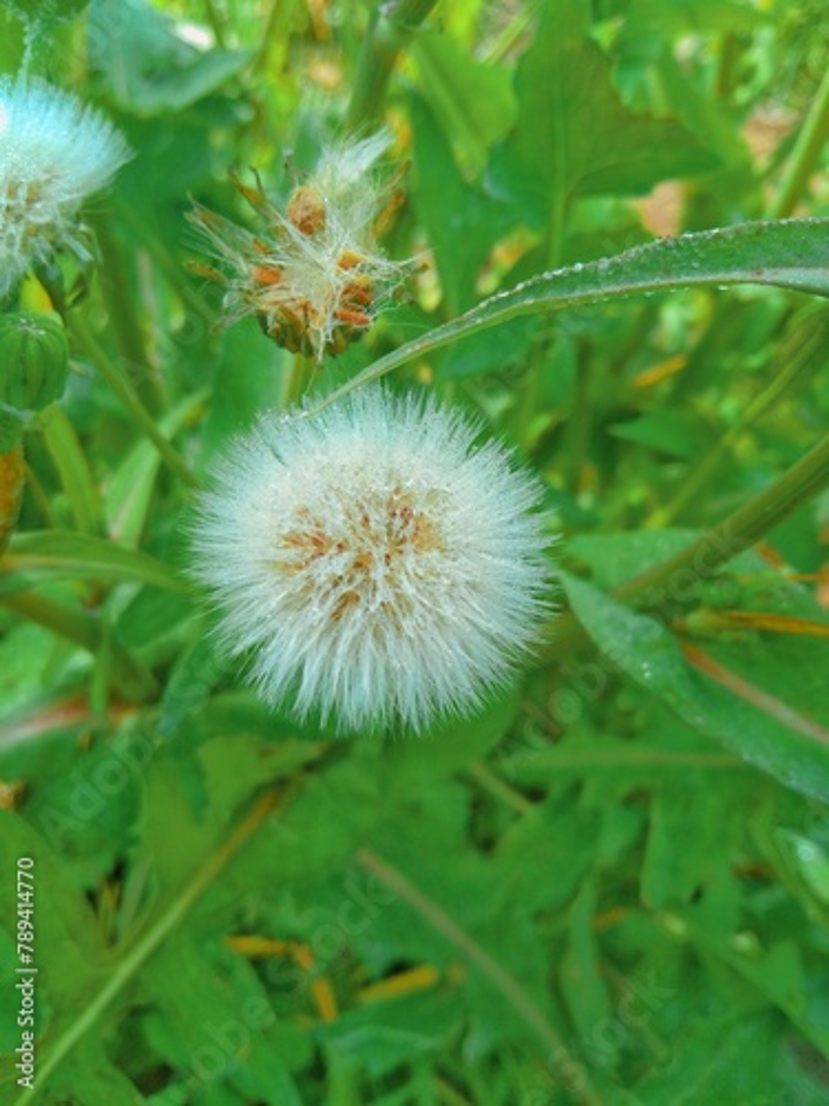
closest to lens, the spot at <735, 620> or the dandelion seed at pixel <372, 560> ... the dandelion seed at pixel <372, 560>
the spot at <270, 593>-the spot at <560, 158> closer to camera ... the spot at <270, 593>
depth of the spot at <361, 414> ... 7.2 inches
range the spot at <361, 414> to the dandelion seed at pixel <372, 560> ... 0.6 inches
